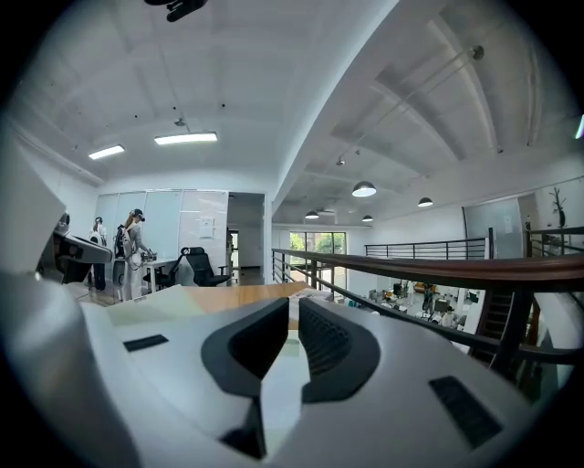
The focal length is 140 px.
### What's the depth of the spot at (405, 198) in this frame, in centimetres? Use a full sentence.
The estimated depth of the spot at (405, 198) from the camera is 507.1 centimetres.

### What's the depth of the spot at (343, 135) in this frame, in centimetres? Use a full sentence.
The estimated depth of the spot at (343, 135) from the camera is 267.2 centimetres.

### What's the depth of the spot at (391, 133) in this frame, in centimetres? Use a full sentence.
The estimated depth of the spot at (391, 133) from the camera is 247.9 centimetres.

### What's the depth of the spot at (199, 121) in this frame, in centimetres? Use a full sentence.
The estimated depth of the spot at (199, 121) from the camera is 212.1 centimetres.

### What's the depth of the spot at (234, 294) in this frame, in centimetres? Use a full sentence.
The estimated depth of the spot at (234, 294) from the camera is 76.4 centimetres.

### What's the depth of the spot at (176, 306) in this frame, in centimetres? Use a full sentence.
The estimated depth of the spot at (176, 306) from the camera is 50.7 centimetres.

